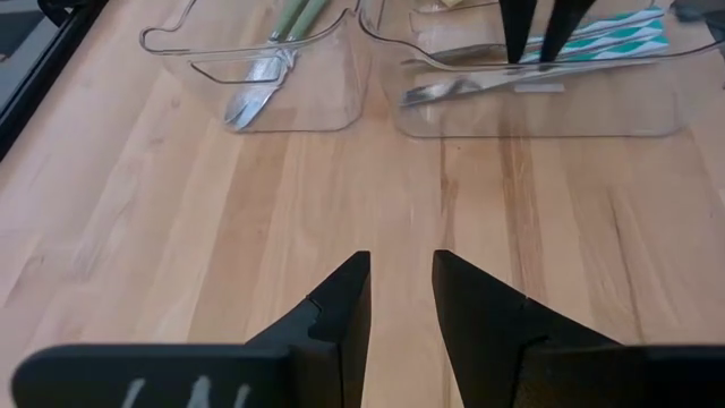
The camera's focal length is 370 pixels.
**what is distance of the silver-ended utensil located at 453,88 to the camera
Give it in metres.**
0.340 meters

**Checking: how far is the silver-ended utensil located at 453,88 from the point at 69,187? Give it in metres.**
0.396 meters

**How far is the teal-and-white patterned sheet located at 617,36 away from the trays located at 425,113? Give it in metres.**
0.185 meters

**Please report the distance between the lens and the trays located at 425,113. Give it in metres.**
0.332 meters

